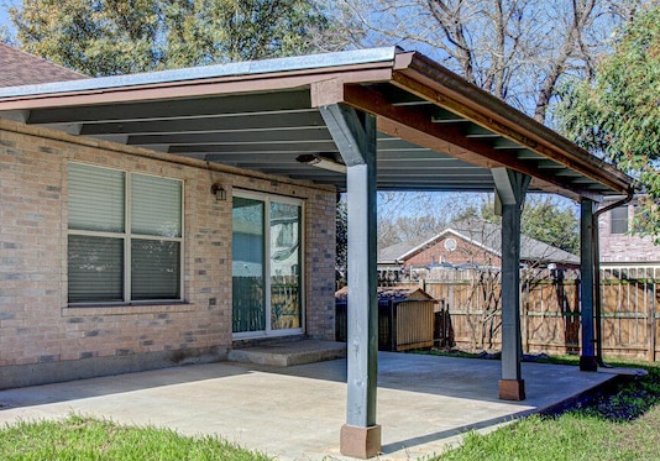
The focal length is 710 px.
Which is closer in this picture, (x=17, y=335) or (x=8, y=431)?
(x=8, y=431)

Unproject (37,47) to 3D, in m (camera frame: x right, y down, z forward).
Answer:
(-9.34, -5.84, 22.65)

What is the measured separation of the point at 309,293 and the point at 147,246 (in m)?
3.54

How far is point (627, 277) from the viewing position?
13.9 meters

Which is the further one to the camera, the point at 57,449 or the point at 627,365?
the point at 627,365

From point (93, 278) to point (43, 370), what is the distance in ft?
4.17

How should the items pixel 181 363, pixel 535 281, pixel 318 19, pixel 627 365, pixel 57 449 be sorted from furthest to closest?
1. pixel 318 19
2. pixel 535 281
3. pixel 627 365
4. pixel 181 363
5. pixel 57 449

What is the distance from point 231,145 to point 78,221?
6.60 ft

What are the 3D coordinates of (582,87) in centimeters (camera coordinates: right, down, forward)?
(450, -255, 1276)

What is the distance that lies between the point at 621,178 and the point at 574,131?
4.15m

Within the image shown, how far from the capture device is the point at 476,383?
348 inches

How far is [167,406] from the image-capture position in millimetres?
6874

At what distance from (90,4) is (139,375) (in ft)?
59.0

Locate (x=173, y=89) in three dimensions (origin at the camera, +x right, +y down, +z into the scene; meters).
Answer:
(-1.20, -1.08, 5.45)

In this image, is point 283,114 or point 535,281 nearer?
point 283,114

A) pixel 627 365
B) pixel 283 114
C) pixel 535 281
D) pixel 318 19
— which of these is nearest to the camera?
pixel 283 114

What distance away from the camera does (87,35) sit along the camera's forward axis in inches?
908

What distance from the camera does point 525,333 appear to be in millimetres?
15079

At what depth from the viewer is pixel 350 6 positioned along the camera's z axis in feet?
68.4

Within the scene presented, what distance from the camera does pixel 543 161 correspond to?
8091 mm

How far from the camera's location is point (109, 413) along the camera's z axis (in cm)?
642

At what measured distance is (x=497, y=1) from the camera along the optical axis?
1978 cm

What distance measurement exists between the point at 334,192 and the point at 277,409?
6.32 metres
